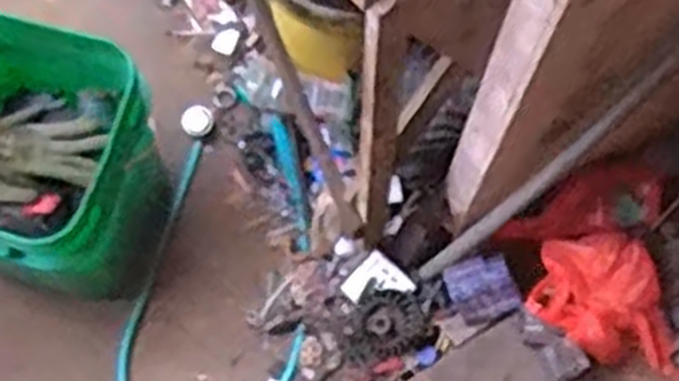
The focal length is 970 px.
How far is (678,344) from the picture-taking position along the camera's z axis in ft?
4.488

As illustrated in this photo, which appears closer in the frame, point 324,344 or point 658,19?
point 658,19

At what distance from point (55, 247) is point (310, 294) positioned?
40.2 cm

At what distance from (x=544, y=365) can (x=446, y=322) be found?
0.156 meters

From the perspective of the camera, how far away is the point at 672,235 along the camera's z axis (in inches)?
54.96

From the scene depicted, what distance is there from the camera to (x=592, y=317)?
134.9 centimetres

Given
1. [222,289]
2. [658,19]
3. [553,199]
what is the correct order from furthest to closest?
[222,289], [553,199], [658,19]

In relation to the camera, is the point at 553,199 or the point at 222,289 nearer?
the point at 553,199

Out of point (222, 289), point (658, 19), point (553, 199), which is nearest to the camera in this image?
point (658, 19)

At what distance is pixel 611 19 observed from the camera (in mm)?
858

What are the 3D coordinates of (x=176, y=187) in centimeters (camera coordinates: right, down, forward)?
(-26.4, -0.3, 157.9)

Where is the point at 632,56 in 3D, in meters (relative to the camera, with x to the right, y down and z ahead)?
(0.292, -0.133, 0.963)

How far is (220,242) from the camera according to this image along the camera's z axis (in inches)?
60.98

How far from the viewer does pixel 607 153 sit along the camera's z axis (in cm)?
134.1

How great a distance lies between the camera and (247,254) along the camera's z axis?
60.44 inches

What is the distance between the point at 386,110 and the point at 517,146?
154 millimetres

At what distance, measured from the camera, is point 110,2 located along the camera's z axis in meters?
1.695

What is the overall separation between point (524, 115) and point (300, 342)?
61.7 cm

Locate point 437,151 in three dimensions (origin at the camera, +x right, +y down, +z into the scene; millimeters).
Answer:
(132, -52, 1303)

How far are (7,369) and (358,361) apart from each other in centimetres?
52.8

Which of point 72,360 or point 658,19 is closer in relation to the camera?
point 658,19

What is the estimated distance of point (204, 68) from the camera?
1.654 metres

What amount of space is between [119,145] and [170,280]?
11.74 inches
